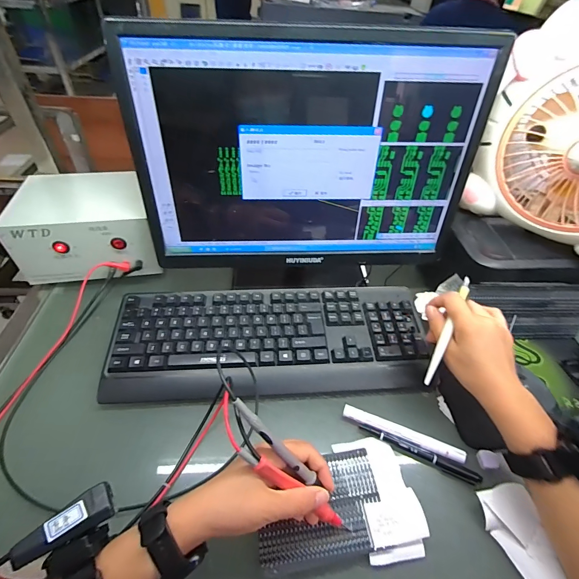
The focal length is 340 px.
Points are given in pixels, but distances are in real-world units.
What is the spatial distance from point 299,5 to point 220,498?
2.41 meters

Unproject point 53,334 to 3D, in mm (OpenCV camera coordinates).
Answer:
(-356, 68, 507)

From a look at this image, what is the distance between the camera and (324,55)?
368 millimetres

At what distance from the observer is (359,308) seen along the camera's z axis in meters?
0.50

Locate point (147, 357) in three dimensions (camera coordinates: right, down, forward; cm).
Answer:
(-18.2, 8.8, 43.3)

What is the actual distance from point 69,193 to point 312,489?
58.0 cm

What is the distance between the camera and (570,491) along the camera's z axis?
30.1 centimetres

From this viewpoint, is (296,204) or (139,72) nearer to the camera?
(139,72)

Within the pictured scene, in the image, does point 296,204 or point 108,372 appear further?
point 296,204

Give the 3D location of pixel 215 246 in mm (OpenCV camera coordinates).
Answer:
(-110, -64, 502)

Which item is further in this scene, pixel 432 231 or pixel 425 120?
pixel 432 231

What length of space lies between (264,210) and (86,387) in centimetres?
47.5

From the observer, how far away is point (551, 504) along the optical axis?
312 mm

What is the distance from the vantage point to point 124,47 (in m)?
0.35

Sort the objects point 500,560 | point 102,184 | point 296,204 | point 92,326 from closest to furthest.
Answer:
point 500,560 < point 92,326 < point 102,184 < point 296,204

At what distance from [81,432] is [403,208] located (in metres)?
0.52

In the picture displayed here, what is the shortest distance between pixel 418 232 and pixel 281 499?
1.311 ft

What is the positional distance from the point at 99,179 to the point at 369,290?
1.665 ft

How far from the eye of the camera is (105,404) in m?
0.42

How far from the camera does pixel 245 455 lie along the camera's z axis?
29.6cm

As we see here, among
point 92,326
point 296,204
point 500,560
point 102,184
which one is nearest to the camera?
point 500,560

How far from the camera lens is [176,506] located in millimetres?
292

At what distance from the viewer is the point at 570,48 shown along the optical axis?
37.8 cm
